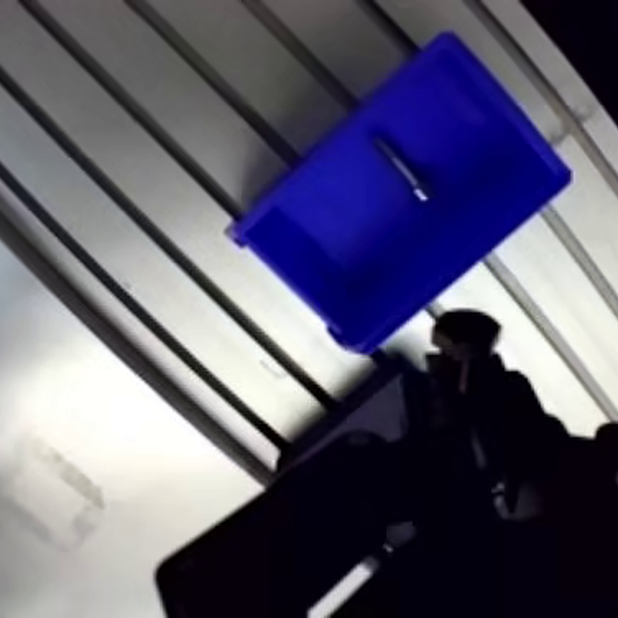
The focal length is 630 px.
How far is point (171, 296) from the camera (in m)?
0.41
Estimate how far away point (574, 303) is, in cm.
41.8
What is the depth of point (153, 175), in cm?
38.4
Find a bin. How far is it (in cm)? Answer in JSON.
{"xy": [477, 155], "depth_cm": 37.8}
